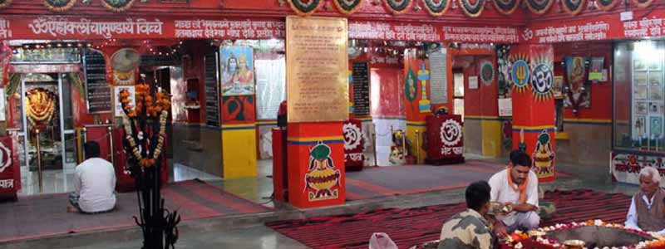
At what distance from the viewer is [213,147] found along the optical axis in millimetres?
13367

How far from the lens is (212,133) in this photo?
13414 millimetres

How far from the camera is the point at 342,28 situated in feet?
31.2

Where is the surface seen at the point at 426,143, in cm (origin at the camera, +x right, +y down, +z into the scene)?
(176, 35, 1385)

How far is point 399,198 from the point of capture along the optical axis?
1017 centimetres

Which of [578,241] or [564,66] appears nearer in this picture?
[578,241]

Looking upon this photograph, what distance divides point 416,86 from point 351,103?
2072 millimetres

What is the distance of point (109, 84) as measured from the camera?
528 inches

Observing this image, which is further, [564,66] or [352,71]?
[352,71]

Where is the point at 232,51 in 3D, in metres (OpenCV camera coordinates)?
(-1.74, -1.28, 12.79)

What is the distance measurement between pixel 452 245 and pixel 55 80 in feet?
40.4

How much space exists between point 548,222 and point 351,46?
20.9ft

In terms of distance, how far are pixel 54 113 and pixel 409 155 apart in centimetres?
732

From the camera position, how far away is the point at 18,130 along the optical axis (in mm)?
13969

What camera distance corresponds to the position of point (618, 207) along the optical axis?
9.45m

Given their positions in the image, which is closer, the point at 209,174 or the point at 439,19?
the point at 439,19

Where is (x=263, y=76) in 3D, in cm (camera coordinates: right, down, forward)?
(-149, -103, 1577)

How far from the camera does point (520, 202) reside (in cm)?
646

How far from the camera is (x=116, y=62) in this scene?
12.4 metres

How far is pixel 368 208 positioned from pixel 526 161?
3.87 meters

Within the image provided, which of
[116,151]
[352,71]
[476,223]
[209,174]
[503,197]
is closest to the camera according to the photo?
[476,223]

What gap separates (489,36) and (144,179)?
6086mm

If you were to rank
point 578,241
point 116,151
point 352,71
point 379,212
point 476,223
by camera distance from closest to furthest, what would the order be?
point 476,223 → point 578,241 → point 379,212 → point 116,151 → point 352,71
